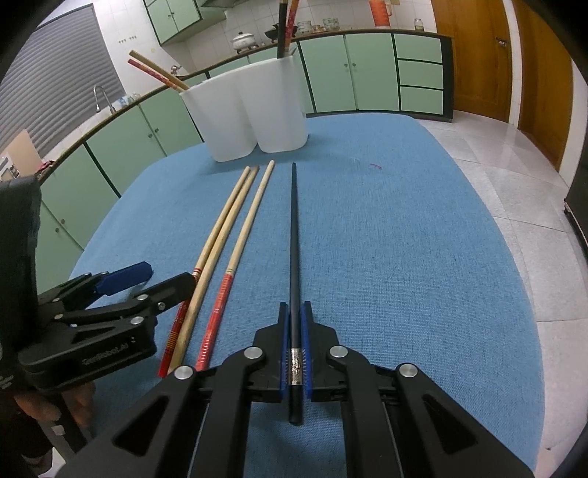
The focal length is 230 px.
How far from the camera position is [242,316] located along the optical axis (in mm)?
137

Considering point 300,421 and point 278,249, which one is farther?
point 278,249

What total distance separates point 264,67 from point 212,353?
0.266 metres

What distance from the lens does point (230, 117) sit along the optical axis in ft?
0.794

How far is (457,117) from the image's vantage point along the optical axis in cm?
141.5

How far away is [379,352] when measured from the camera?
0.338 feet

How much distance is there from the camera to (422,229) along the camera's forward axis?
0.480 ft

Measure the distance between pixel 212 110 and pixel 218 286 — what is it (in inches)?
8.63

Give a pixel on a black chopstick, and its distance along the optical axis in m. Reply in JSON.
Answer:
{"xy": [294, 235], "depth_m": 0.167}

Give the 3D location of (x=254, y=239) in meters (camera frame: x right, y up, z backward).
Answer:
(-0.032, 0.008, -0.179)

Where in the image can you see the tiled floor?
[514, 177]

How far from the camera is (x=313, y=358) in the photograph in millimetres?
77

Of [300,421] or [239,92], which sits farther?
[239,92]

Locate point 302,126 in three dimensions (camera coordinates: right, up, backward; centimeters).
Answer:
(1.0, 15.5, -25.4)

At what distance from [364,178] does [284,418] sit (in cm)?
20.0

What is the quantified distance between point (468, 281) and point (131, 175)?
169.8 centimetres

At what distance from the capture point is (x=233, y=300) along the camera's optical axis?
146 mm

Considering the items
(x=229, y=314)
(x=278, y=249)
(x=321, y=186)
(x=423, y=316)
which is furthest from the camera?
(x=321, y=186)

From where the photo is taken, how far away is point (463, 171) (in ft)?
3.020
